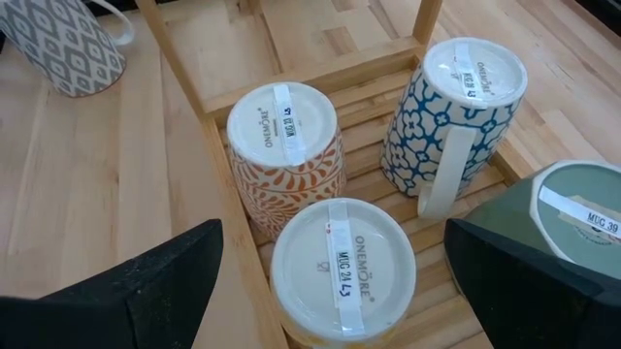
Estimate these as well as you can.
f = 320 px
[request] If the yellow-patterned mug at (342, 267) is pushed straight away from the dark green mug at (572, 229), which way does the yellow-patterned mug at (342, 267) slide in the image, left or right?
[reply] left
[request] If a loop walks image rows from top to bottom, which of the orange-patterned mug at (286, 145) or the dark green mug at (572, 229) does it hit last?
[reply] the dark green mug
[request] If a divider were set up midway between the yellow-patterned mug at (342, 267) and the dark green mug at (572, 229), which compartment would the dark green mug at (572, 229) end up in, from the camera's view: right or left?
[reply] right
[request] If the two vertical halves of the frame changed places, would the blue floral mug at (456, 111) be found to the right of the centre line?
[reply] no
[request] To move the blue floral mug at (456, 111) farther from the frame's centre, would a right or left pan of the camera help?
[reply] left
